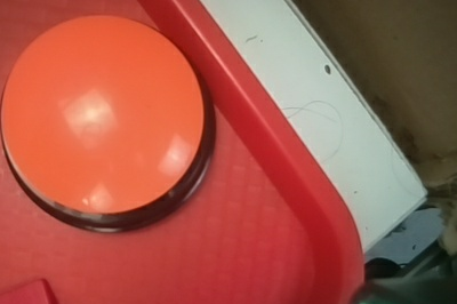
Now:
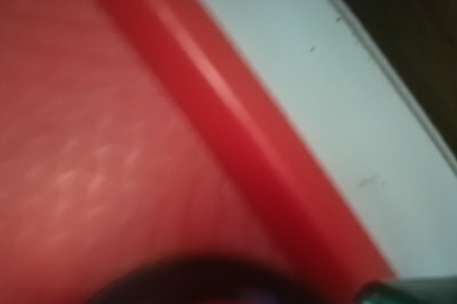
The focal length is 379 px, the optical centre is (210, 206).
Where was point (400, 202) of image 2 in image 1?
[273, 53]
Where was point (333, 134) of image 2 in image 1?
[227, 8]
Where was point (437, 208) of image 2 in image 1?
[299, 59]
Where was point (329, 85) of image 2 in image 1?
out of view
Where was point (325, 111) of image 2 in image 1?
out of view
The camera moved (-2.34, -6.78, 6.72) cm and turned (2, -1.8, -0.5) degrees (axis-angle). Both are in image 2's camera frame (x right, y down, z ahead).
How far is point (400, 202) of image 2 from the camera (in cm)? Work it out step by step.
Same point in image 1: (273, 53)
Lens distortion: small
With the camera's turn undone = (273, 53) rotated by (-2, 1.8, 0.5) degrees = (286, 68)
Parallax in y = 68 - 202 = -134 px
Pixels from centre = 68 - 206 = -138 px
Depth = (focal length × move down - pixels from centre × move ahead) / parallax = (379 × (-6.78) - (-138) × 6.72) / (-134) = (-2569.62 - (-927.36)) / (-134) = -1642.26 / (-134) = 12.3 cm
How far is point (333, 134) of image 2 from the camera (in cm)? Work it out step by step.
Same point in image 1: (227, 8)
Lens distortion: small
With the camera's turn undone = (227, 8) rotated by (-2, 1.8, 0.5) degrees = (240, 24)
Parallax in y = 24 - 134 = -110 px
Pixels from centre = 24 - 206 = -182 px
Depth = (focal length × move down - pixels from centre × move ahead) / parallax = (379 × (-6.78) - (-182) × 6.72) / (-110) = (-2569.62 - (-1223.04)) / (-110) = -1346.58 / (-110) = 12.2 cm
